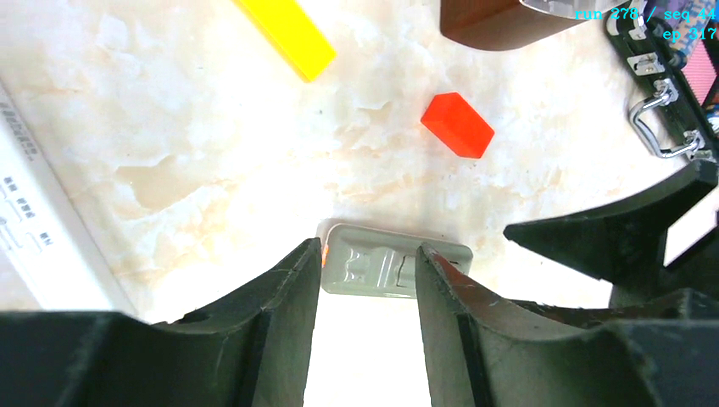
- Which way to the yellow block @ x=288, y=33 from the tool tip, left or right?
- Left.
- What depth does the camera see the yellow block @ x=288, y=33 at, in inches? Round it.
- 8 inches.
